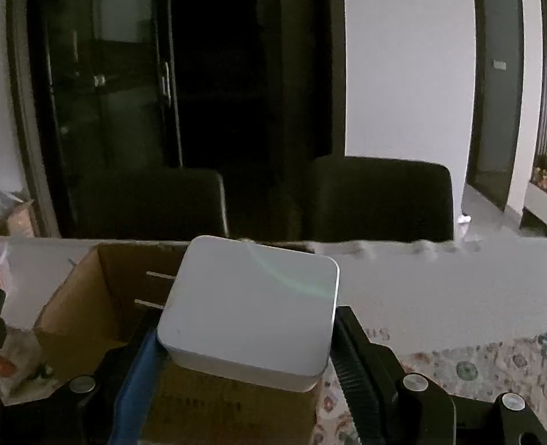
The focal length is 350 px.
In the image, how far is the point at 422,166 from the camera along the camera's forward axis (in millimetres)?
807

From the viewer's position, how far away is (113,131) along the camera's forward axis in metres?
1.524

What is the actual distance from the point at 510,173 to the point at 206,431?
3146 mm

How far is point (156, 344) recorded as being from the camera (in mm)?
97

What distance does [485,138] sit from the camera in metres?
2.962

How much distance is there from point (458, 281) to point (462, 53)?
1.192m

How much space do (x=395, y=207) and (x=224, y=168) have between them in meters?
1.021

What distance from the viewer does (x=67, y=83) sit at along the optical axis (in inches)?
55.38

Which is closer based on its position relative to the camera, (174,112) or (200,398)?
(200,398)

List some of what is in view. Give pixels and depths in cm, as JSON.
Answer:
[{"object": "cardboard box", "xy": [105, 306], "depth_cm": 36.2}]

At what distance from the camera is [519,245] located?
638 mm

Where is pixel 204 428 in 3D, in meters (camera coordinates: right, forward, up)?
(-0.057, 0.263, -0.178)

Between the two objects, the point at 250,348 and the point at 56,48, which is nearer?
the point at 250,348

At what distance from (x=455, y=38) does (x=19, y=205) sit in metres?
2.227

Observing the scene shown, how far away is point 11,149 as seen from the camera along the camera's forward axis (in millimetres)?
1428

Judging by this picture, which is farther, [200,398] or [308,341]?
[200,398]

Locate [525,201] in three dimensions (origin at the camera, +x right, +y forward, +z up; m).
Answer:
(1.992, 2.260, 0.163)

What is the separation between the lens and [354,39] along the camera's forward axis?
4.031 feet
